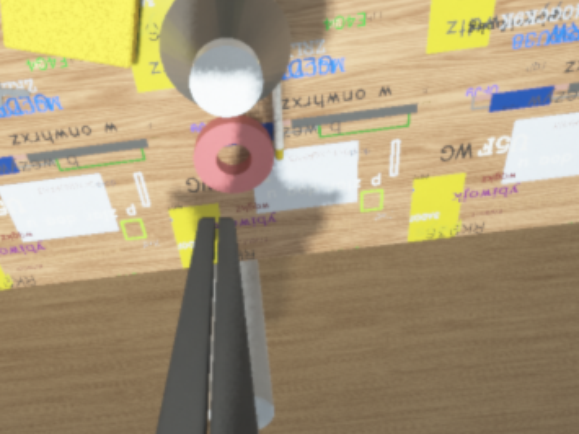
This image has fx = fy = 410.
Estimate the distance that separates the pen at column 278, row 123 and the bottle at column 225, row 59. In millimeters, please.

Approx. 202 mm.

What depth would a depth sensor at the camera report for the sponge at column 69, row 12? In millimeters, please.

Approx. 253 mm.

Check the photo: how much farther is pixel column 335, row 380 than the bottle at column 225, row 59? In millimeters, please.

Approx. 2172 mm.

